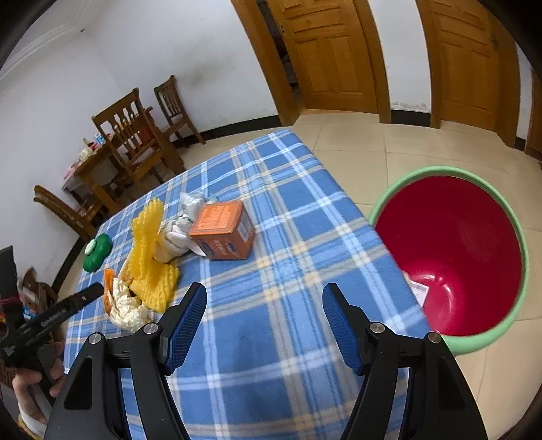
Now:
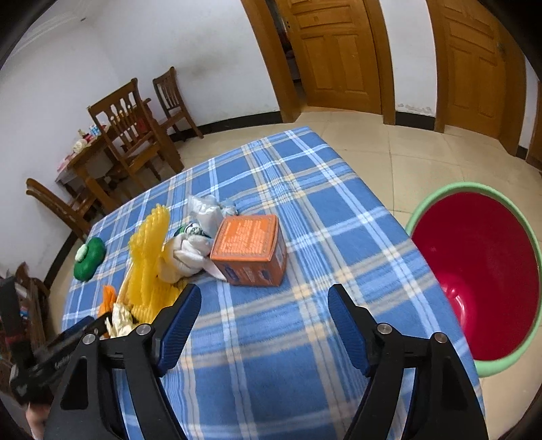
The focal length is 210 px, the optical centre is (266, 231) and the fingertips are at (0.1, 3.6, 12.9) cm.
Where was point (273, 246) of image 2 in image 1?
[235, 222]
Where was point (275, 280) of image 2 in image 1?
[242, 253]
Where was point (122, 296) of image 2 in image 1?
[122, 274]
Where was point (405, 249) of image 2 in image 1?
[357, 225]
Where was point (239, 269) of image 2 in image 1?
[211, 242]
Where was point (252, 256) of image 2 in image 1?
[219, 230]
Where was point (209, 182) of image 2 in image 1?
[201, 182]
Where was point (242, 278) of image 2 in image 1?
[216, 251]
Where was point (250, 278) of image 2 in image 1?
[221, 251]
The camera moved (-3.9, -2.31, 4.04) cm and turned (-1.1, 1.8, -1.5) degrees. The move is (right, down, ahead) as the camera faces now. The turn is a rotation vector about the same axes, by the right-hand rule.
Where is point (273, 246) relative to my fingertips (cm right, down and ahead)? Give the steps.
Same point in image 1: (235, 222)
Lens distortion: small
With the camera's turn undone = (235, 222) rotated by (1.1, -1.8, 1.5) degrees = (228, 217)
Parallax in x = 228 - 273 = -45 px
Pixels from centre = 228 - 266 = -38 px
Depth = (focal length × move right - pixels from centre × move ahead) / parallax = (210 × (-3.9) - (-38) × 4.04) / (-45) = (-819 - (-153.52)) / (-45) = -665.48 / (-45) = 14.8 cm
Right of the camera = (x - centre x) × depth / focal length = (273 - 266) × 14.8 / 210 = 0.5 cm
Down from the camera = (y - centre y) × depth / focal length = (246 - 231) × 14.8 / 210 = 1.1 cm
From the fingertips = (right, down, depth) - fingertips = (0.5, 1.1, 14.8) - (0.1, 3.6, 12.9) = (0.4, -2.5, 1.9) cm
Between the fingers? no
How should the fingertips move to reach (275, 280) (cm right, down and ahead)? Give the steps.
Same point in image 1: (242, 253)
Lens distortion: small
With the camera's turn undone = (242, 253) rotated by (1.1, -1.8, 1.5) degrees = (235, 248)
Parallax in x = 235 - 275 = -40 px
Pixels from centre = 235 - 266 = -31 px
Depth = (focal length × move right - pixels from centre × move ahead) / parallax = (210 × (-3.9) - (-31) × 4.04) / (-40) = (-819 - (-125.24)) / (-40) = -693.76 / (-40) = 17.3 cm
Right of the camera = (x - centre x) × depth / focal length = (275 - 266) × 17.3 / 210 = 0.7 cm
Down from the camera = (y - centre y) × depth / focal length = (280 - 231) × 17.3 / 210 = 4.0 cm
From the fingertips = (right, down, depth) - fingertips = (0.7, 4.0, 17.3) - (0.1, 3.6, 12.9) = (0.6, 0.4, 4.4) cm
Between the fingers? no
